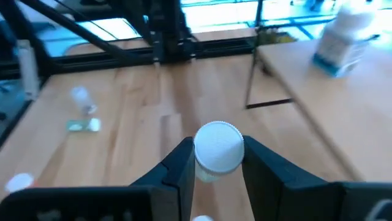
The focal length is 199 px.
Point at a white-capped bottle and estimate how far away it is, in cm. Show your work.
Position in the image: (218, 147)
Opposite edges: (216, 121), (221, 176)
Size in the image = sqrt((221 - 216)**2 + (176 - 121)**2) = 55 px
True size ~ 2.8 cm
Depth = focal length * true size / size in the image = 199 * 2.8 / 55 = 10.1 cm
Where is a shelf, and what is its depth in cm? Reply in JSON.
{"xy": [318, 105], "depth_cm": 23.6}
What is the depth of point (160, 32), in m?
0.54
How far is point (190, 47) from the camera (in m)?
0.59
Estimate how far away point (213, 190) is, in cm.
31.9
